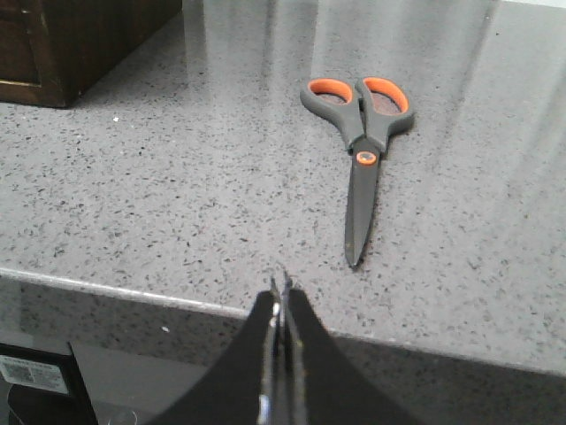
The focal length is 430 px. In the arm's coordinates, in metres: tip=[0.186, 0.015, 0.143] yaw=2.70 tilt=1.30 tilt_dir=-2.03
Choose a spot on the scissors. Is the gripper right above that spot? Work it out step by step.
Scissors: pixel (393, 119)
Going straight down, the gripper lands at: (281, 401)
Offset right in the picture ≈ 0.075 m
Offset up in the picture ≈ 0.186 m
Picture right, in the arm's axes = (cos(yaw), sin(yaw)) = (cos(2.70), sin(2.70)) = (-0.904, 0.427)
Picture up, in the arm's axes = (-sin(yaw), cos(yaw)) = (-0.427, -0.904)
Move = offset right × picture right + offset up × picture up = 0.075 × (-0.904, 0.427) + 0.186 × (-0.427, -0.904) = (-0.147, -0.136) m
Goal = tip + move = (0.186, 0.015) + (-0.147, -0.136) = (0.039, -0.121) m
Distance to move = √((-0.147)² + (-0.136)²) = 0.200 m
Lined up (within 0.02 m)? 0.200 ≥ 0.02, so no
